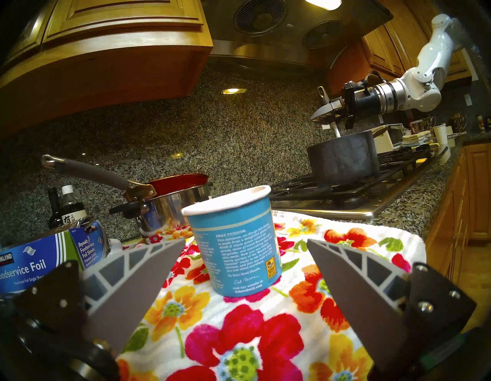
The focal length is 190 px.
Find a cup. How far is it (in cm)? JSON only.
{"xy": [236, 239], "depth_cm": 14.5}
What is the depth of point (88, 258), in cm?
25.8
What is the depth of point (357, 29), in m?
0.744
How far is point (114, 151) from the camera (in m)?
0.572
